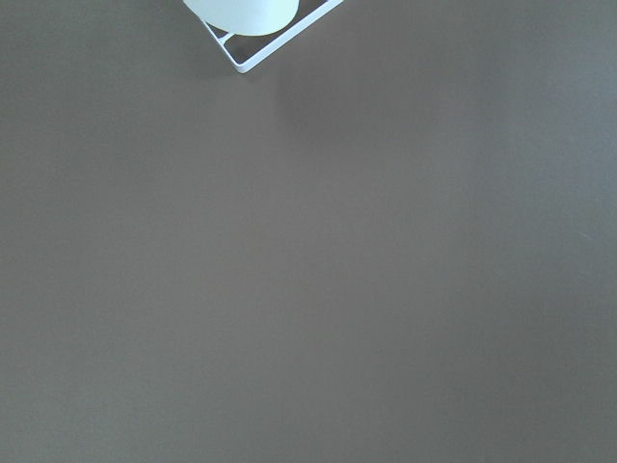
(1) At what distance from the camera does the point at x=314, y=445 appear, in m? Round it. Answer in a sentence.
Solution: Seen from the camera, the point at x=314, y=445 lies at a depth of 0.31 m.
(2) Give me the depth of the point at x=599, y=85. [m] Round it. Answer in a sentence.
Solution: Measured from the camera, the point at x=599, y=85 is 0.31 m away.
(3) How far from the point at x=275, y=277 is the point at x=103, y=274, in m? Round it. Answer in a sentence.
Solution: From the point at x=103, y=274 to the point at x=275, y=277 it is 0.12 m.
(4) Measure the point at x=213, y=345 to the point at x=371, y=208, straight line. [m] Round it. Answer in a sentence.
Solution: The point at x=213, y=345 and the point at x=371, y=208 are 0.15 m apart.
